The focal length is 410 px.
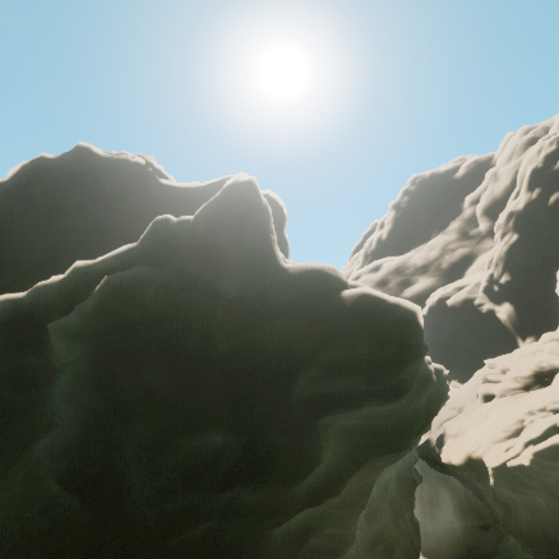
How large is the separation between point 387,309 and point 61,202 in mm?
40106

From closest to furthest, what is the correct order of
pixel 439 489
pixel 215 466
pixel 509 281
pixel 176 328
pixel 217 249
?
pixel 215 466, pixel 176 328, pixel 217 249, pixel 439 489, pixel 509 281

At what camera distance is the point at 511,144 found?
222ft

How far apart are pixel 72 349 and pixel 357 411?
24.3 ft

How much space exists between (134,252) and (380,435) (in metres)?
8.58

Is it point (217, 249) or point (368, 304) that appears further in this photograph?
point (217, 249)

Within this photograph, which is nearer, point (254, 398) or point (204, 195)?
point (254, 398)

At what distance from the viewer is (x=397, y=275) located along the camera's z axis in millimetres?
77946

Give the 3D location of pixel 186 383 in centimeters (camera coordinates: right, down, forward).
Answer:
(-201, 226, 952)

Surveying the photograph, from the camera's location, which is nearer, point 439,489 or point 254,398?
point 254,398

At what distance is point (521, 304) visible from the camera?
4601 cm

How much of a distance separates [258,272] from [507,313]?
4471cm

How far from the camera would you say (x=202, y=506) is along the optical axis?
346 inches

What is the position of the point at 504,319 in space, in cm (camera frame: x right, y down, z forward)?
(2587, 450, 4557)

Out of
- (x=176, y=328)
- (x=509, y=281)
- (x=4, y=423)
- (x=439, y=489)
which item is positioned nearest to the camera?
(x=176, y=328)

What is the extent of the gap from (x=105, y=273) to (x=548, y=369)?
27700 millimetres

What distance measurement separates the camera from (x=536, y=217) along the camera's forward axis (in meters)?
45.3

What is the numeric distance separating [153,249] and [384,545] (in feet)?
59.5

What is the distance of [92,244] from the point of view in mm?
40924

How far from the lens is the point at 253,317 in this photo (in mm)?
9903

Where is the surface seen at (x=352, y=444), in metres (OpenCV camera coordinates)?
(1.95, 4.25, 10.97)

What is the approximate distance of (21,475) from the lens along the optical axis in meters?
11.5

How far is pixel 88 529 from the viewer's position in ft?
31.0
